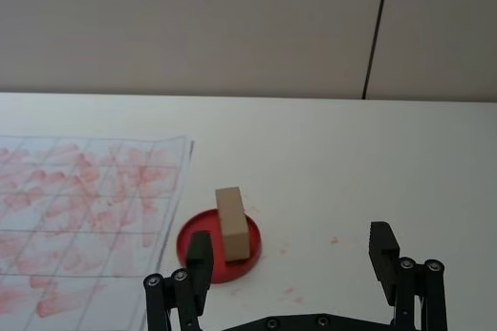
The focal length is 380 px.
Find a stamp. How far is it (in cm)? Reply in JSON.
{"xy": [231, 218], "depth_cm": 25.4}
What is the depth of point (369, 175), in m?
0.358
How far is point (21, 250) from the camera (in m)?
0.281
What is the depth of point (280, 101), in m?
0.439
